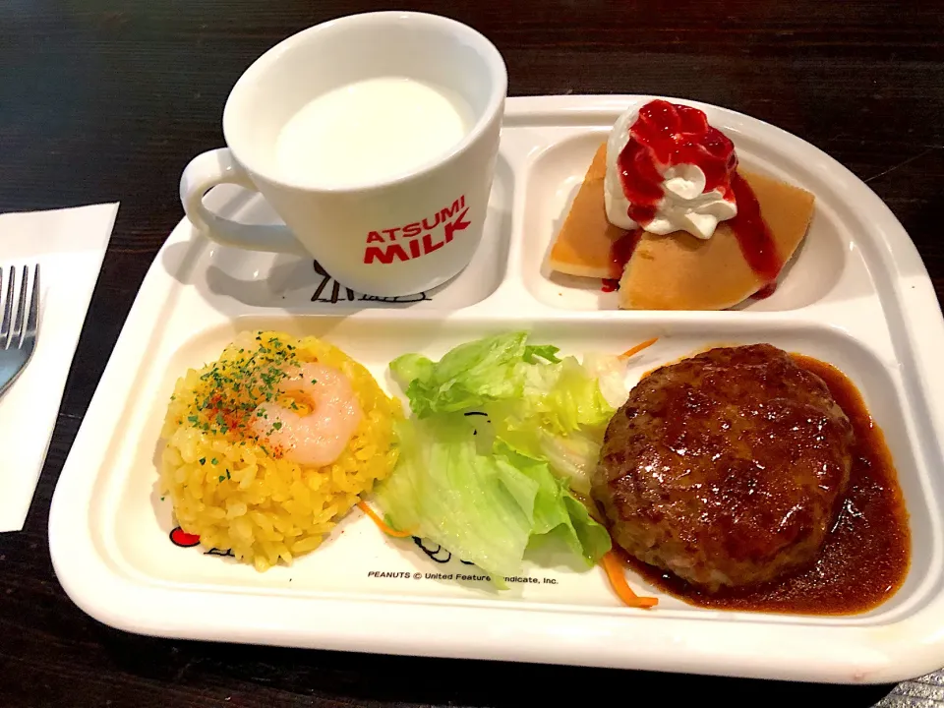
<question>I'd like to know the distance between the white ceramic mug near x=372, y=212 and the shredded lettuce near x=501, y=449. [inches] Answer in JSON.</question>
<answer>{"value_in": 3.2}</answer>
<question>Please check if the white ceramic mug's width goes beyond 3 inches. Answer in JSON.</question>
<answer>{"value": true}</answer>
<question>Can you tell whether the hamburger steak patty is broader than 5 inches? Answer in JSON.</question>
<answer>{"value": false}</answer>
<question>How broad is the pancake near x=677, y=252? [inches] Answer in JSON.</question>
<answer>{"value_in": 3.4}</answer>
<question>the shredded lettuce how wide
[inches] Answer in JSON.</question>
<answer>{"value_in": 2.8}</answer>
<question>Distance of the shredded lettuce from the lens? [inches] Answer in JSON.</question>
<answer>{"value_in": 11.8}</answer>
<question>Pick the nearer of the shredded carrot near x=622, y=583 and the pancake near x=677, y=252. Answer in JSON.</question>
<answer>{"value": "shredded carrot"}</answer>
